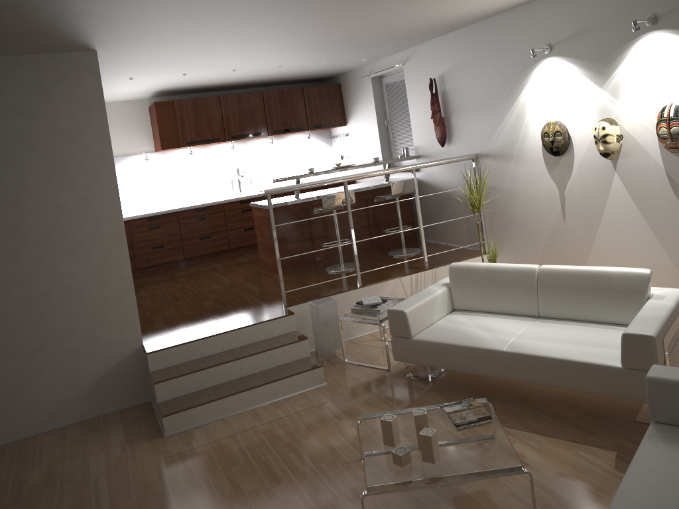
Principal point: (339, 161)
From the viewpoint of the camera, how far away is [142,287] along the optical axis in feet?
22.3

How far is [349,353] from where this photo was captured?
502 cm

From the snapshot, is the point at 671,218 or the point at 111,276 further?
the point at 111,276

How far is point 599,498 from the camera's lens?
2.73 meters

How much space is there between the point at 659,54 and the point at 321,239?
3.94 meters

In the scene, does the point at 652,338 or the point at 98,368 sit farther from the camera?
the point at 98,368

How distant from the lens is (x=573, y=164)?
193 inches

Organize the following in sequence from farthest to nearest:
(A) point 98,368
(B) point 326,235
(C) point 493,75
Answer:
(B) point 326,235, (C) point 493,75, (A) point 98,368

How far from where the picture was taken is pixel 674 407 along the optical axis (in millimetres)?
2570

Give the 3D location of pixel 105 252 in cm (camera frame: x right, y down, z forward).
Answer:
(-183, 71, 453)

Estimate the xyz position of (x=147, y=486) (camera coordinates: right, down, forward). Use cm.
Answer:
(-112, 190, 339)

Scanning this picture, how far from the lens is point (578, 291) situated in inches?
155

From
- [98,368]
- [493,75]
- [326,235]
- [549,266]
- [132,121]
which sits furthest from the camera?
[132,121]

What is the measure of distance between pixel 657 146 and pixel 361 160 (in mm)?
4729

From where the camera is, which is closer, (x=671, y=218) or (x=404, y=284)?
(x=671, y=218)

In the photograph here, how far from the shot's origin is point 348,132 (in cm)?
872

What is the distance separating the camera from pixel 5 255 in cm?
425

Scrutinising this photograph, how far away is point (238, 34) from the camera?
184 inches

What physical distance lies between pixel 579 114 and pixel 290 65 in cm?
340

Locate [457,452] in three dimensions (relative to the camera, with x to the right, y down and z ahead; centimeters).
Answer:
(58, 142, 284)

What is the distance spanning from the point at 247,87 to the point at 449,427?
639 cm

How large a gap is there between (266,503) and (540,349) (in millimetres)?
1818

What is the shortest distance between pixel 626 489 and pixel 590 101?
3140 mm
